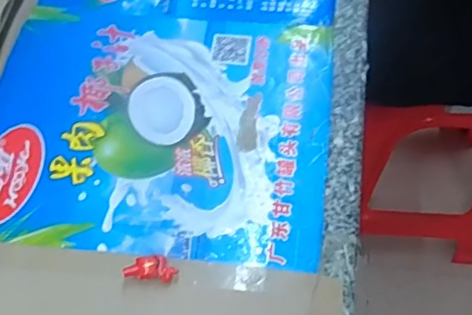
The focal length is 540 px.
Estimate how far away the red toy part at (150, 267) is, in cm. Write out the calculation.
Endpoints: (124, 268), (177, 274)
Actual size ~ 3.9 cm
Size in the image = sqrt((177 - 124)**2 + (274 - 268)**2) = 53 px
Distance = focal length * actual size / size in the image = 540 * 3.9 / 53 = 39.7 cm
